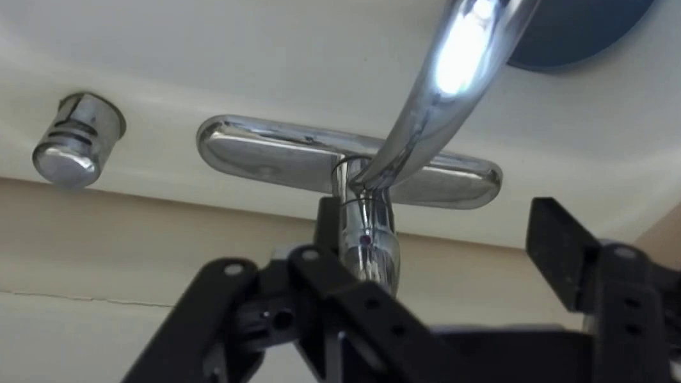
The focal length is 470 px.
Input: Working left-to-right across the frame, which of the chrome cap at (80, 139) and the nozzle gets handled last, the nozzle or the chrome cap at (80, 139)?
Options: the chrome cap | the nozzle
Output: the nozzle
Input: If the arm is centered on the chrome cap at (80, 139) and needs to be centered on the nozzle, does it move left or right in the camera view?
Options: right | left
Output: right
Input: Treating the picture as a map oriented with north at the top, which is further south: the chrome cap at (80, 139) or the nozzle?
Options: the nozzle | the chrome cap
Output: the chrome cap
Input: At a constant speed, which of the nozzle or the chrome cap at (80, 139) would the camera reach later if heading straight for it?
Options: the nozzle | the chrome cap
Output: the chrome cap
